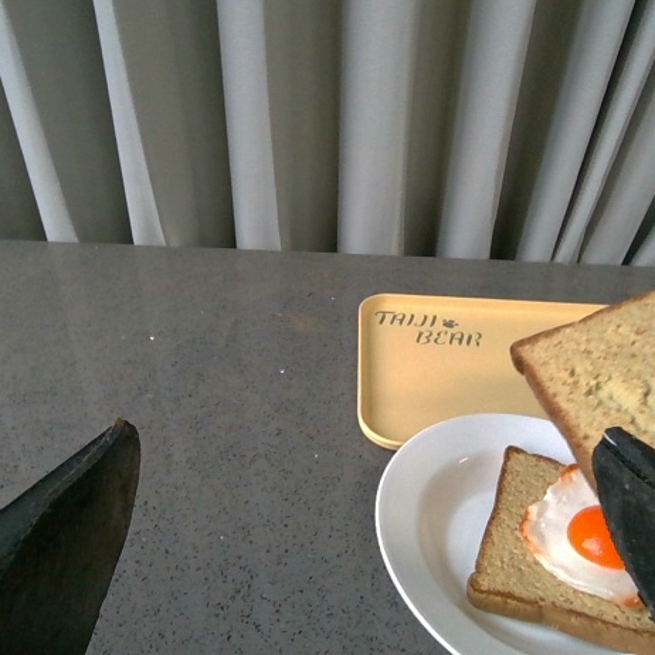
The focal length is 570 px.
**Question:** Looking at this frame, how far are the fingertips from the plate at pixel (440, 481)? Tell me briefly.
**Answer:** That's about 30.6 cm.

**Question:** Looking at this frame, how far are the fingertips from the yellow tray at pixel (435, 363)? Tell me briefly.
**Answer:** That's about 43.3 cm.

